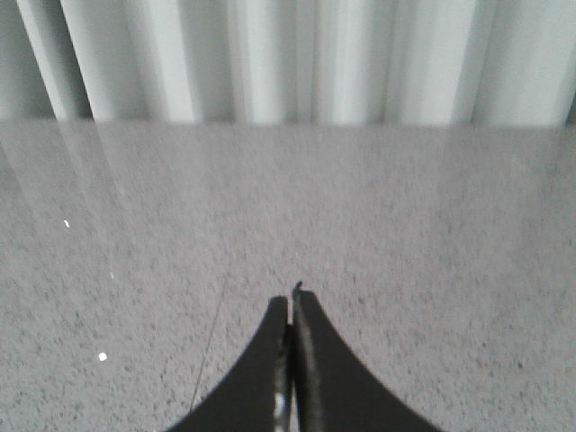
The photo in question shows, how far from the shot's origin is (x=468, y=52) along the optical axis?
0.614 m

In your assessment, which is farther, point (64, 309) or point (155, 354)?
point (64, 309)

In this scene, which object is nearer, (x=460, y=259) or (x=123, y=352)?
(x=123, y=352)

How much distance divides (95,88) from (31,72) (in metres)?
0.121

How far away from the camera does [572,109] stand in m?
0.662

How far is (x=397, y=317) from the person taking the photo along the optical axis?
0.370 metres

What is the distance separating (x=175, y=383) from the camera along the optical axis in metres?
0.323

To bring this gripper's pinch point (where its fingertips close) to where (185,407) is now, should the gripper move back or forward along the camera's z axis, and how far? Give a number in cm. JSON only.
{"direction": "forward", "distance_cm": 19.2}

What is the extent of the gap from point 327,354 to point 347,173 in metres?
0.494

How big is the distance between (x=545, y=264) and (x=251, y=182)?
0.327 m

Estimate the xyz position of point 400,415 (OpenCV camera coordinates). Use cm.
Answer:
(1.6, 3.0, 6.4)

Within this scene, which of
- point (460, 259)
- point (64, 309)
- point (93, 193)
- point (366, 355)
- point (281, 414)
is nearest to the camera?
point (281, 414)

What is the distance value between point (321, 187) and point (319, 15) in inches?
9.83

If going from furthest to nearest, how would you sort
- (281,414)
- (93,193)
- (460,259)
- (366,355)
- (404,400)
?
(93,193) > (460,259) > (366,355) > (404,400) > (281,414)

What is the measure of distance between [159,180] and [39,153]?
201 mm

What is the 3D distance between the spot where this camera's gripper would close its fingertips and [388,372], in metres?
0.241

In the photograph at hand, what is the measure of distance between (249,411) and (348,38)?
24.06 inches

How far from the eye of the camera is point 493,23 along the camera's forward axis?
0.613 metres

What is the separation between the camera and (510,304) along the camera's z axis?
38.0 centimetres

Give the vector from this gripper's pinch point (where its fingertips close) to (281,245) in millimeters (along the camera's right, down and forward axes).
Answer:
(-7, 8, 334)

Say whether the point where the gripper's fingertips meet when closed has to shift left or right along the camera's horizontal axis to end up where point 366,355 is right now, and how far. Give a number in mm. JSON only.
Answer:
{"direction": "right", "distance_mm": 59}

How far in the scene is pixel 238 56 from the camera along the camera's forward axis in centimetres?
65.7

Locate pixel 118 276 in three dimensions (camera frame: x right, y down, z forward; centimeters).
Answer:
(-15.6, 6.7, 41.7)

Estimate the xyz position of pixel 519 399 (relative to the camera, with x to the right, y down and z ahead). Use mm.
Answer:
(162, 134, 309)

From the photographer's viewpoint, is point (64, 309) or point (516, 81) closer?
point (64, 309)

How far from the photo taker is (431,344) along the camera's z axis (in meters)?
0.348

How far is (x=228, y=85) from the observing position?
70.2cm
